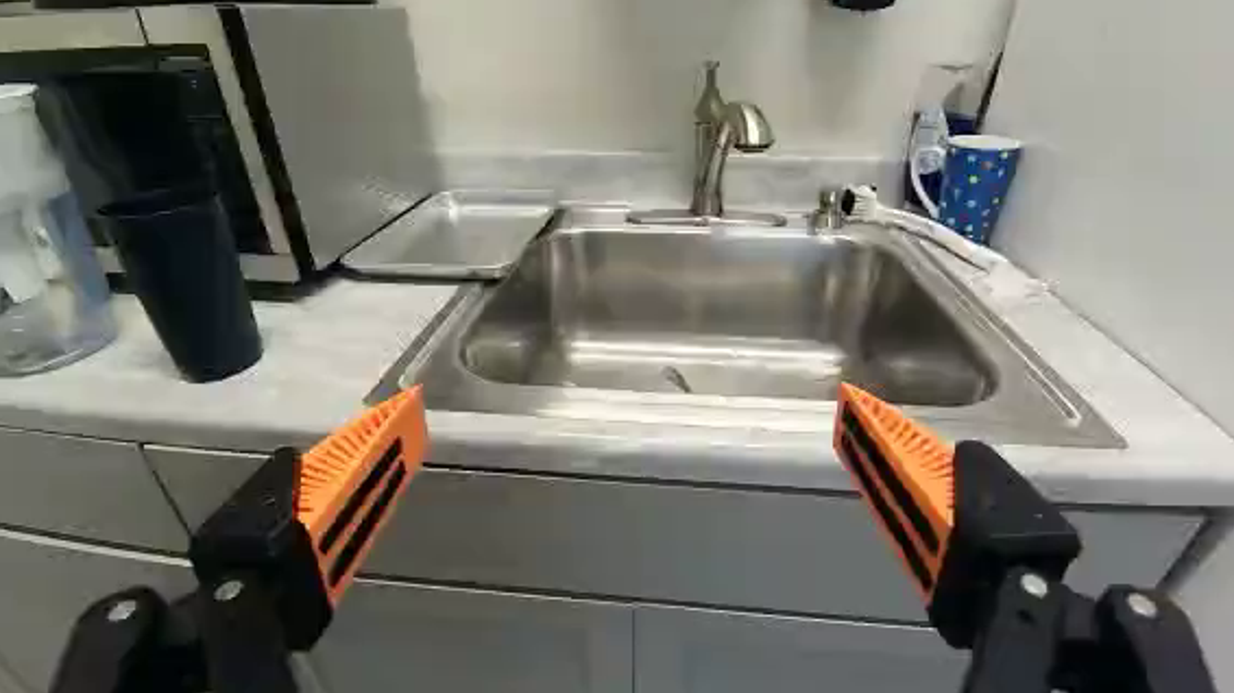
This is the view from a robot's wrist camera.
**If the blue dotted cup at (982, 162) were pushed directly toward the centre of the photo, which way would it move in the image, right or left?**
Left

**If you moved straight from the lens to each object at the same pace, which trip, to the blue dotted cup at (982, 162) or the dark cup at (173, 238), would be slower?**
The blue dotted cup

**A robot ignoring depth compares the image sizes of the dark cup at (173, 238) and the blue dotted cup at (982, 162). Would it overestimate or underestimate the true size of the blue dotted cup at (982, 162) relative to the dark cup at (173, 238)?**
Underestimate

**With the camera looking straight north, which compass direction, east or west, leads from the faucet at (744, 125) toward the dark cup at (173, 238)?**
West

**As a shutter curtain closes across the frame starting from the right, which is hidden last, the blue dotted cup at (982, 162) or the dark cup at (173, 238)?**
The dark cup

